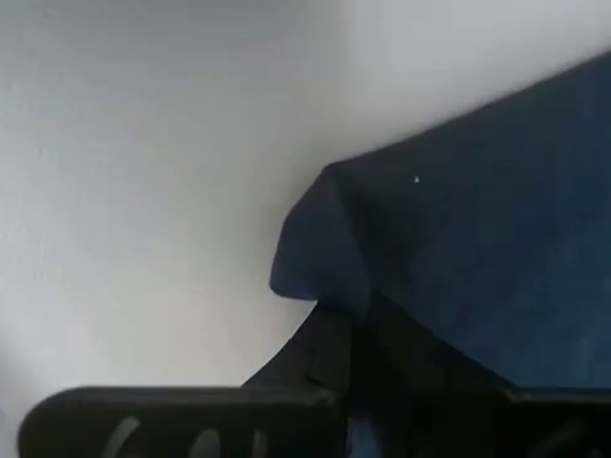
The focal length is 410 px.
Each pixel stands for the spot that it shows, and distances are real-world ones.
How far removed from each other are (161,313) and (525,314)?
10.6 cm

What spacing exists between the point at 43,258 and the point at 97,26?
2.29 inches

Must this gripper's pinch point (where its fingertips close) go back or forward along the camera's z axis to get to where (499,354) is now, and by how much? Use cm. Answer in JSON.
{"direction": "forward", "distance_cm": 1.9}

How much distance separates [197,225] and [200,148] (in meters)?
0.020

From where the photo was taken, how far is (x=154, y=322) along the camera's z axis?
11.5 centimetres

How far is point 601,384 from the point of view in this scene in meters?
0.136

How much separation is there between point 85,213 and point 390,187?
7.5 centimetres

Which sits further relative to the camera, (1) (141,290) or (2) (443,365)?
(1) (141,290)

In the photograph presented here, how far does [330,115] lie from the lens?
9.6 centimetres

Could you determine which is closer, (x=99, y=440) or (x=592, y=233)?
(x=99, y=440)

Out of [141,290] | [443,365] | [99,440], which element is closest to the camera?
[99,440]

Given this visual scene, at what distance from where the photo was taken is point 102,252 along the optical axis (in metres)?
0.106

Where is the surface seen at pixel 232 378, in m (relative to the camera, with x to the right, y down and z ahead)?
(-0.022, 0.046, 0.126)

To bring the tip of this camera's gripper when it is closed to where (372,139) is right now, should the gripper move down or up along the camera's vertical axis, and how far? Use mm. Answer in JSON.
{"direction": "up", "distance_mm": 40}

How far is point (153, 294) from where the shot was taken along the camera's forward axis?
0.112 metres

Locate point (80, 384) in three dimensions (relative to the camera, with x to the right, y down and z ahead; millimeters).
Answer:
(-66, 46, 122)

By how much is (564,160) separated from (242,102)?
81 millimetres

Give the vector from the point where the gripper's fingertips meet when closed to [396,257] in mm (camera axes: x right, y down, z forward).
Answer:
(13, -11, 2)

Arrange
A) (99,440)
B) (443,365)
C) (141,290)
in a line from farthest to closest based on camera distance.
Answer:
(141,290) > (443,365) > (99,440)

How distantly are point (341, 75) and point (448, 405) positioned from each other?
0.233 feet

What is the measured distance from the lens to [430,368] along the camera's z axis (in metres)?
0.064

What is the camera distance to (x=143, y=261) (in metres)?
0.108

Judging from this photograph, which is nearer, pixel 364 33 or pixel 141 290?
pixel 364 33

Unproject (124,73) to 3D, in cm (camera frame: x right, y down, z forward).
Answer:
(-3.9, -3.4, 8.9)

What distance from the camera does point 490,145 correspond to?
0.100m

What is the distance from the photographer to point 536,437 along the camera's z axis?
0.118ft

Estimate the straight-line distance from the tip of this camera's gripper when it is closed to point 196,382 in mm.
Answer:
55
